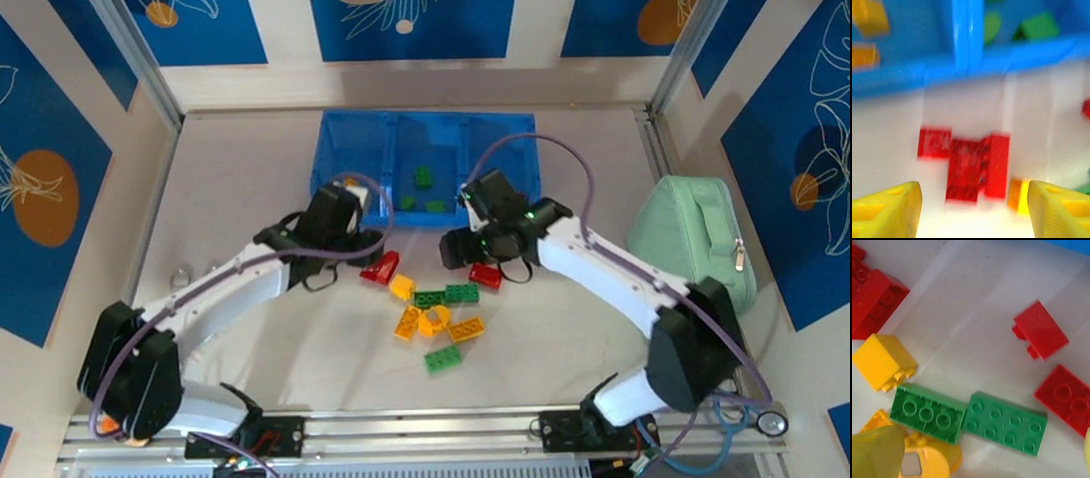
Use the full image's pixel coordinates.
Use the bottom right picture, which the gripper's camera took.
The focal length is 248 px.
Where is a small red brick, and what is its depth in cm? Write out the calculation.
Location: (1039, 329)
Endpoints: (1022, 311), (1053, 353)
Apparent size = sqrt((1053 - 1022)^2 + (353 - 311)^2) = 52 px
Real size: about 3.1 cm
Depth = focal length * real size / apparent size = 248 * 3.1 / 52 = 14.8 cm
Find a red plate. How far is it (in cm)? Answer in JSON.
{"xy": [1081, 400], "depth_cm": 18.3}
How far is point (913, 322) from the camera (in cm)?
23.1
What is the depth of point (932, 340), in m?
0.228
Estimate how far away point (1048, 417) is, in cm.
20.8
